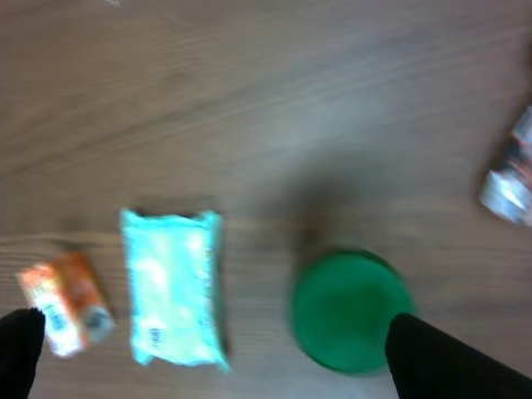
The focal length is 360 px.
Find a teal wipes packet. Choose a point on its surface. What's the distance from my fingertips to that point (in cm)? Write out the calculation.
Where the fingertips would meet: pixel (215, 329), depth ≈ 9.5 cm
Teal wipes packet: pixel (171, 242), depth ≈ 27.4 cm
Ahead = object depth - fingertip depth = 27.4 - 9.5 = 17.9 cm
Right of the fingertips ≈ -3.4 cm
Down from the fingertips ≈ -0.1 cm
Straight-line distance = √(ahead² + right² + down²) = √(17.9² + (-3.4)² + (-0.1)²) = 18.2 cm
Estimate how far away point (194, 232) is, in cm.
26.9
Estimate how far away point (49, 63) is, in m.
0.321
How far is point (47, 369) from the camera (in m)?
0.345
